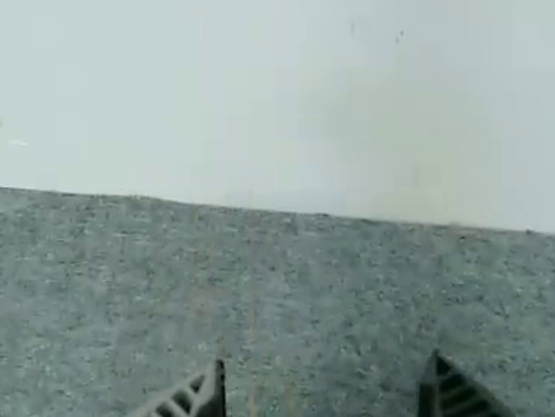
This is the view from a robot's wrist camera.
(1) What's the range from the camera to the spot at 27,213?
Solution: Looks like 36.7 centimetres.
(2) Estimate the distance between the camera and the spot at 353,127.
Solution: Looks like 34.6 centimetres.
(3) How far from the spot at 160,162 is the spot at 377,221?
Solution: Looks like 12.4 centimetres.
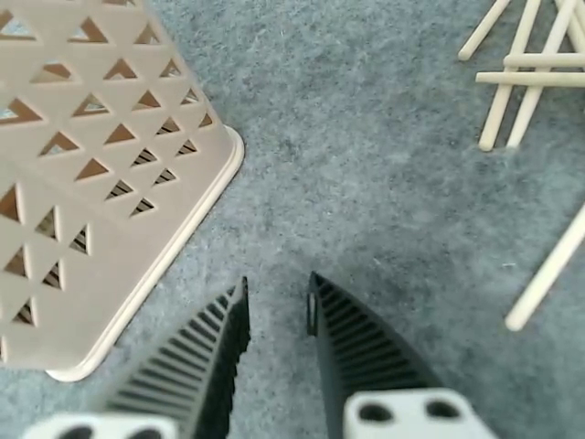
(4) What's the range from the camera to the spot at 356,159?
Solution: Looks like 18.1 centimetres.
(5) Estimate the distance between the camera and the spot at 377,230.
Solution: Looks like 16.7 centimetres.
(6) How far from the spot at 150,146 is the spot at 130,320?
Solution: Looks like 7.7 centimetres.
